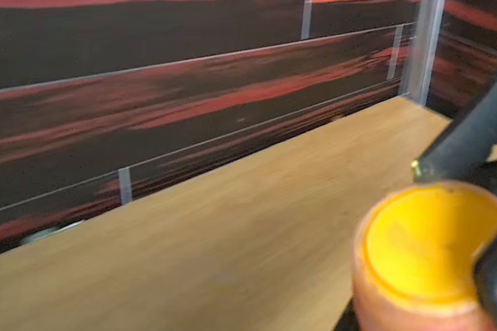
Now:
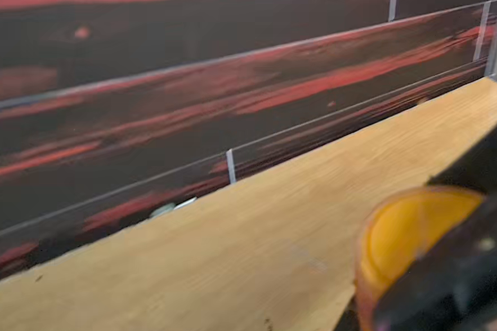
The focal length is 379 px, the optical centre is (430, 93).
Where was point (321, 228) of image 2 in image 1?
[227, 242]
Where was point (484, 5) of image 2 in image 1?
[396, 28]
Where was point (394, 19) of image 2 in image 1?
[307, 38]
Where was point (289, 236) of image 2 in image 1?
[192, 251]
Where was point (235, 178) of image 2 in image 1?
[129, 198]
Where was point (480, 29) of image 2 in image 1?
[393, 50]
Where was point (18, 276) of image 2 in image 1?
out of view
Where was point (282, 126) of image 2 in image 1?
[187, 142]
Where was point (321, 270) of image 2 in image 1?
[226, 281]
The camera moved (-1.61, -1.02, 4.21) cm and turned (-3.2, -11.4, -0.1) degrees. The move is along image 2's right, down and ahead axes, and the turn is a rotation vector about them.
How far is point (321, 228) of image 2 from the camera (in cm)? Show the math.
Same point in image 1: (227, 242)
Lens distortion: small, but non-square pixels can throw off triangulation
Estimated depth ≈ 39.5 cm
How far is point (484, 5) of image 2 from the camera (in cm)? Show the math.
Same point in image 1: (396, 28)
Lens distortion: small, but non-square pixels can throw off triangulation
Estimated depth ≈ 66.3 cm
